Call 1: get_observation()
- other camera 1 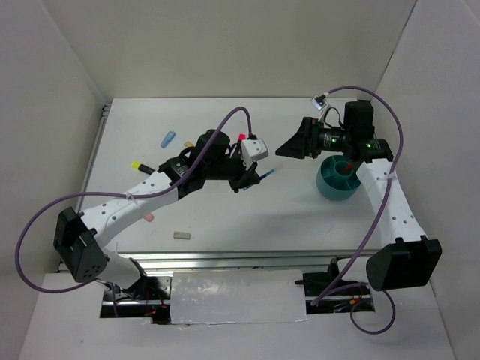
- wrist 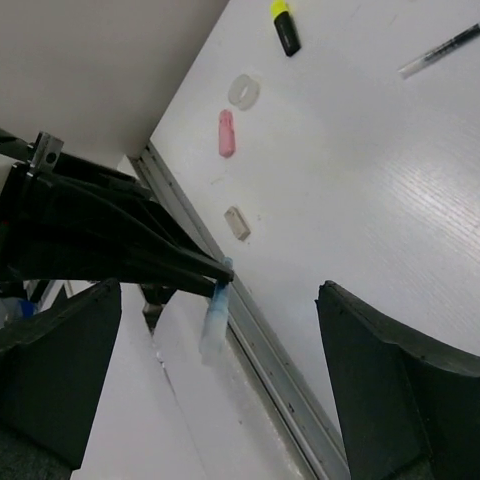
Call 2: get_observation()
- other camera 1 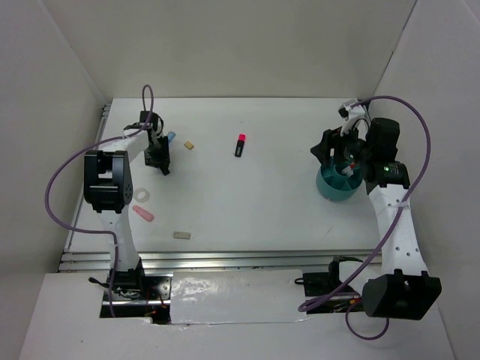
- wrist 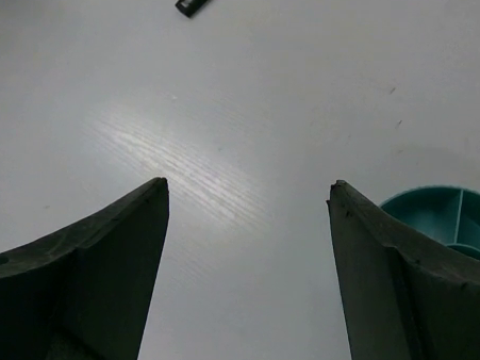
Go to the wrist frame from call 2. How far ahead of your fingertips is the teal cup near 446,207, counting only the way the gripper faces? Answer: 8.8 centimeters.
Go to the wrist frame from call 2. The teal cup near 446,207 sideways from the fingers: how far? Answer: Right by 15.0 centimeters.
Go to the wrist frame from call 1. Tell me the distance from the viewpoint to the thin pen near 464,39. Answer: 40.1 centimeters.
